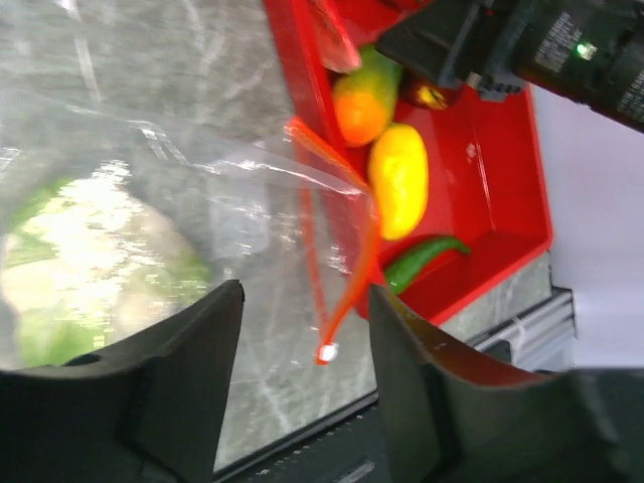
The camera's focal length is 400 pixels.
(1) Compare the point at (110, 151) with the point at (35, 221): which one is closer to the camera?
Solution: point at (35, 221)
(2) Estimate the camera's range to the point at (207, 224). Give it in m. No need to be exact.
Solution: 0.35
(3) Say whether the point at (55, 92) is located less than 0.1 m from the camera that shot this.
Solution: Nope
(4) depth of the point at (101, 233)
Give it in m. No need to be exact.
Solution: 0.26
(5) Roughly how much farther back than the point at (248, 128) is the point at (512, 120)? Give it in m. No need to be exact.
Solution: 0.08
